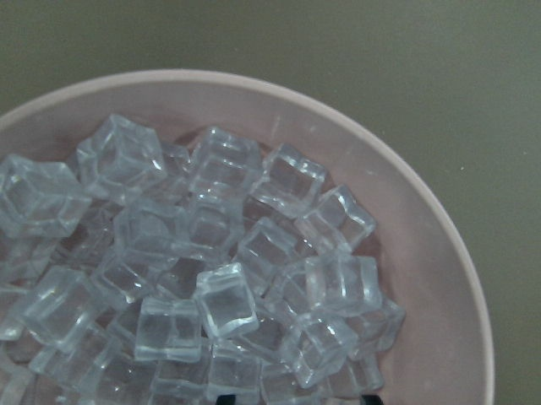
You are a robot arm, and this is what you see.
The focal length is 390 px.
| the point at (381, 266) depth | 18.1 centimetres |
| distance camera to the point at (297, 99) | 21.4 centimetres |
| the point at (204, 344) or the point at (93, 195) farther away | The point at (204, 344) |
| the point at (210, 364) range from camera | 17.5 centimetres |
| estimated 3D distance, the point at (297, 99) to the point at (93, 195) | 11.8 centimetres |
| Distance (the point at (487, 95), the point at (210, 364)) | 21.7 centimetres |
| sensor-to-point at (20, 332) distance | 15.2 centimetres |
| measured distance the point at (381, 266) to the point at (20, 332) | 15.3 centimetres |
